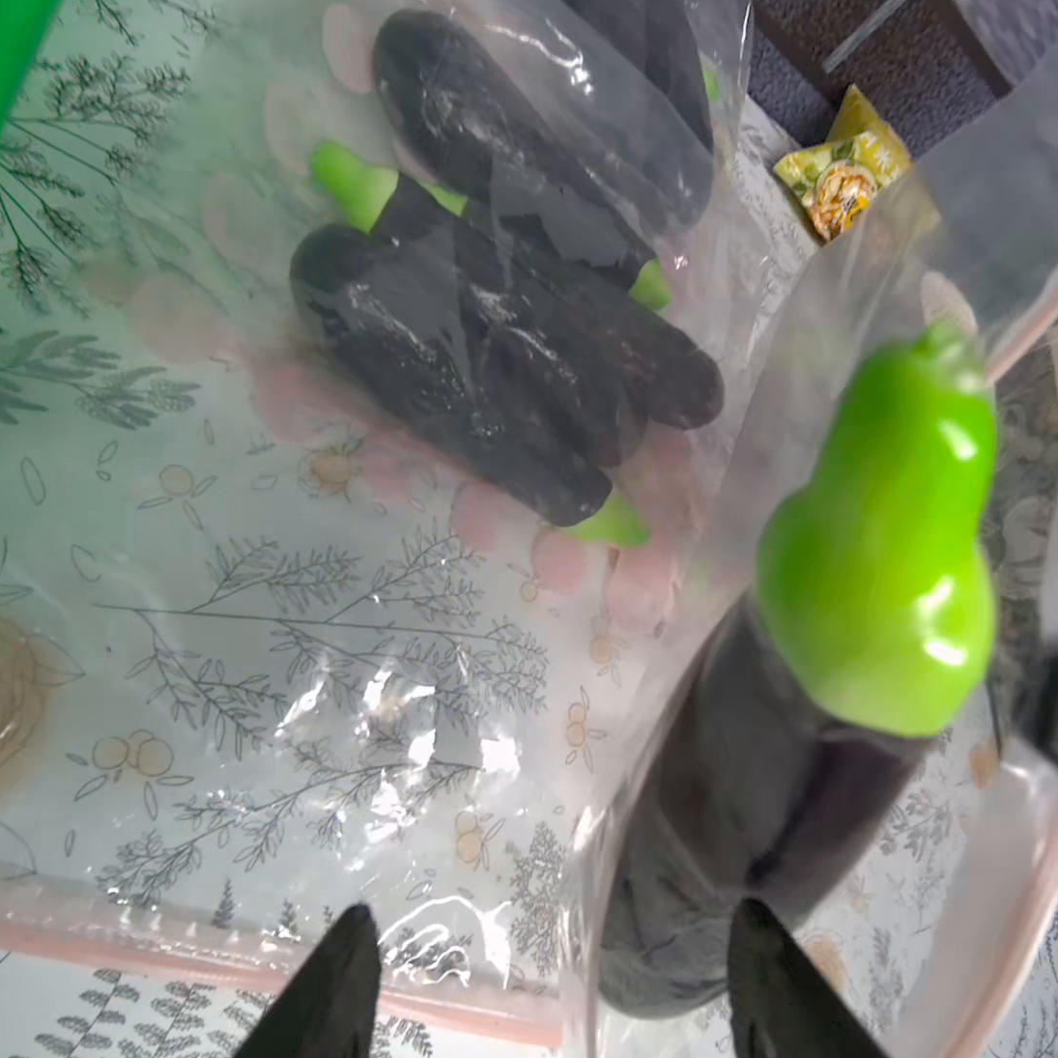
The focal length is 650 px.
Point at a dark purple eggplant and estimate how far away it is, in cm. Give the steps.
Position in the image: (443, 369)
Endpoints: (312, 233), (621, 542)
Span in the image = sqrt((621 - 312)^2 + (542 - 233)^2) = 437 px
Real span: about 15.4 cm
Distance = focal length * real span / span in the image = 650 * 15.4 / 437 = 22.9 cm
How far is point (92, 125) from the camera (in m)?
0.208
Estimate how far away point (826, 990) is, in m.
0.076
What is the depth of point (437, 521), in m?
0.251
